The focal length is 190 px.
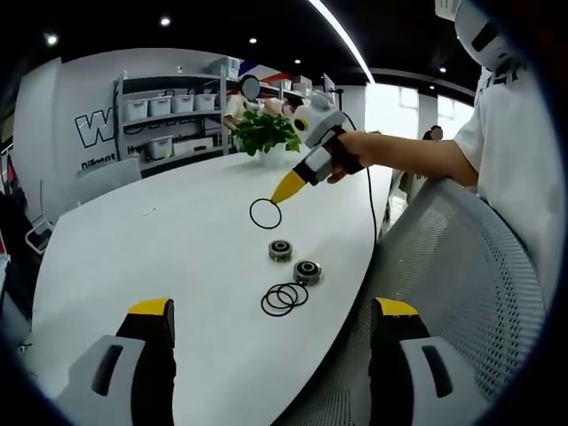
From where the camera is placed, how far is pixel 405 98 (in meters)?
3.766

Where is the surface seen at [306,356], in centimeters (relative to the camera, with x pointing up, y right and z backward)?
(-15.2, 2.9, -16.2)

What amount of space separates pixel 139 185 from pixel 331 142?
947mm

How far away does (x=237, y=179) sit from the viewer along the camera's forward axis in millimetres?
749

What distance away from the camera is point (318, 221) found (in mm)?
432

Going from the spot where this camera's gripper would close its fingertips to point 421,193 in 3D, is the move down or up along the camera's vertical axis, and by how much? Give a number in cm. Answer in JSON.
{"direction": "up", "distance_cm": 10.3}

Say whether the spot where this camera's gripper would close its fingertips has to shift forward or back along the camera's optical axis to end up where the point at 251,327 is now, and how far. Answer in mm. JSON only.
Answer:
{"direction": "forward", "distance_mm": 82}

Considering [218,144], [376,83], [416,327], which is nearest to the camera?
[416,327]

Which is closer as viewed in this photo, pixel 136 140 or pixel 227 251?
pixel 227 251

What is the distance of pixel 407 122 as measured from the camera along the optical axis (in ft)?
13.134

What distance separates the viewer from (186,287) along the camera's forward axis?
0.808 feet

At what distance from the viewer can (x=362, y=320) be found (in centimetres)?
20.1

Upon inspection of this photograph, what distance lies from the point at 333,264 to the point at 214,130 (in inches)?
121.97

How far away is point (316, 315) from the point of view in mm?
213

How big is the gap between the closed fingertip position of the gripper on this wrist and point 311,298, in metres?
0.140

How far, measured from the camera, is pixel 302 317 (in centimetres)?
21.1

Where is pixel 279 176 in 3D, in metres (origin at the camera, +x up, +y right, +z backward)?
(0.172, -0.003, -0.788)

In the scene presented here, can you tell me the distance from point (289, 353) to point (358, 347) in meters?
0.080

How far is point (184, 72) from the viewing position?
205.9 cm

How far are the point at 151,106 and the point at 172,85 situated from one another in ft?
2.225

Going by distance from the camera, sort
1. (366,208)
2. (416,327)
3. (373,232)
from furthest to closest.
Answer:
(366,208) > (373,232) > (416,327)

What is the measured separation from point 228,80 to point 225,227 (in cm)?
285.1

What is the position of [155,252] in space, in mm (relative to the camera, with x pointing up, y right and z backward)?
(-73, -250, -315)

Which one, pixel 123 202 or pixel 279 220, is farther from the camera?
pixel 123 202

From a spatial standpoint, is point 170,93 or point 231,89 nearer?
point 170,93

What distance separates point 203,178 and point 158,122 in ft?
6.658

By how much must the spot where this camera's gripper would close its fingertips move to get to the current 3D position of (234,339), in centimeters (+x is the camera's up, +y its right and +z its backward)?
(-8.4, -5.6, -6.4)
